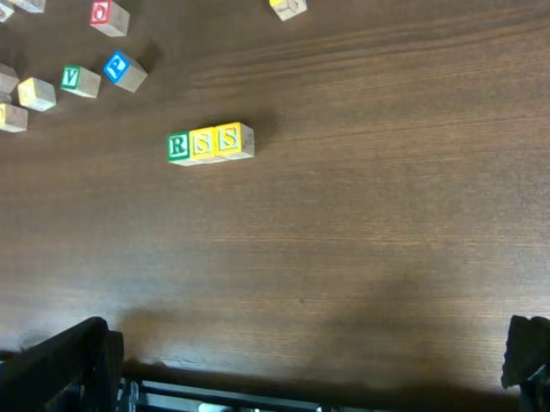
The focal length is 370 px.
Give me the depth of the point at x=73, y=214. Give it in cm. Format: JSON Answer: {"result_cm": 50.5}
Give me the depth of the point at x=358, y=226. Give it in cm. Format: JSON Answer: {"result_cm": 35.6}
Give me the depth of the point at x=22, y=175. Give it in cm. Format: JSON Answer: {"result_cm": 54.9}
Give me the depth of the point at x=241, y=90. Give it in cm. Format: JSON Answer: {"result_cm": 41.6}
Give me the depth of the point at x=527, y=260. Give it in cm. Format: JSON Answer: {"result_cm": 29.9}
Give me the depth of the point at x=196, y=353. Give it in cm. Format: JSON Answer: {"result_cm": 42.0}
